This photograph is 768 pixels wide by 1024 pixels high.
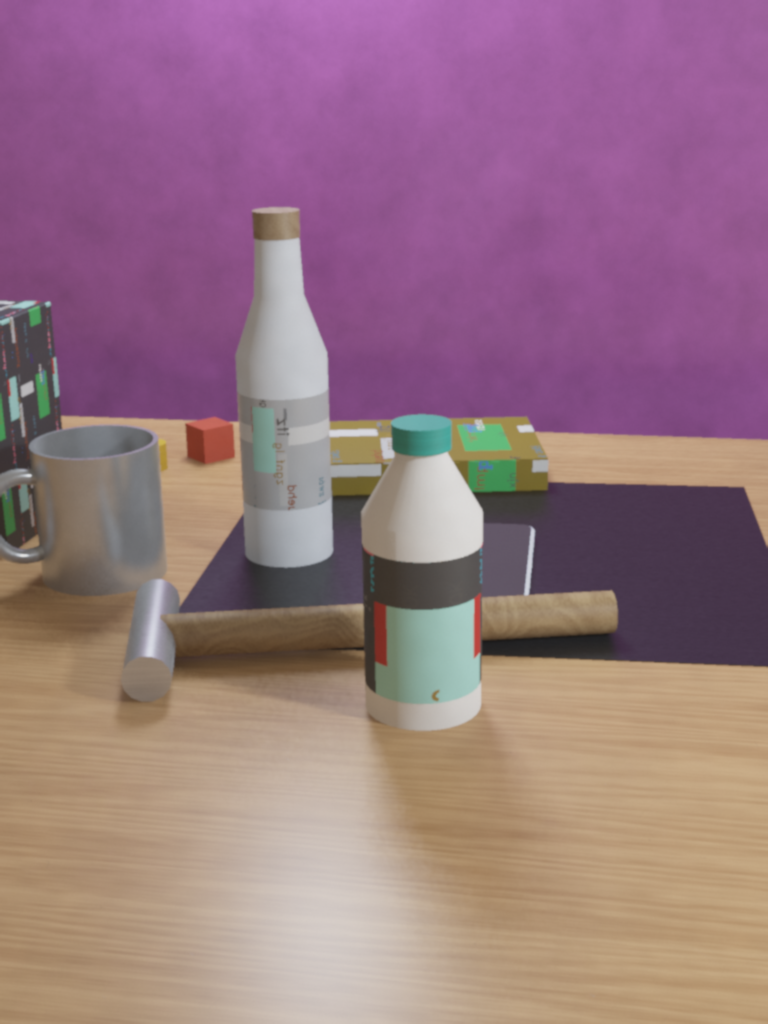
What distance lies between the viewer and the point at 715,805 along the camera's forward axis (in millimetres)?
629

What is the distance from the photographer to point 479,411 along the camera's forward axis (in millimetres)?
1414

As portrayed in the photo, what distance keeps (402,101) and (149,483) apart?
2.006ft

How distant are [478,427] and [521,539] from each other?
0.740 ft

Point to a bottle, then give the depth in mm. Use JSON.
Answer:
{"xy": [283, 406], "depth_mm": 882}

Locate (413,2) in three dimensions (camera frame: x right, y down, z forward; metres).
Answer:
(0.028, -0.481, 1.296)

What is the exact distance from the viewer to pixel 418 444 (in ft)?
2.189

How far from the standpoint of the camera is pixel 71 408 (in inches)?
58.83

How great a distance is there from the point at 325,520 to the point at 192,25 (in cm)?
65.2

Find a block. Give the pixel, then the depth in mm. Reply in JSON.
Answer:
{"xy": [210, 440], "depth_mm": 1143}

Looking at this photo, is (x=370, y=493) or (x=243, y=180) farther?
(x=243, y=180)

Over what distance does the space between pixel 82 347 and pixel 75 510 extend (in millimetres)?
648

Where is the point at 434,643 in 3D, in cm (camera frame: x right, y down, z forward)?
(2.5, 6.6, 68.5)

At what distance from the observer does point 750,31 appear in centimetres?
125.3

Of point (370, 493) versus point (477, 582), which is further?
point (370, 493)

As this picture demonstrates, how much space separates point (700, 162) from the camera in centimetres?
129.7

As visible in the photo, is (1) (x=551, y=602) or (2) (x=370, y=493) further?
(2) (x=370, y=493)

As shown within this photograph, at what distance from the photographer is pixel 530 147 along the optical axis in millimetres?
1320

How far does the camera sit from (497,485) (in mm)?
1063
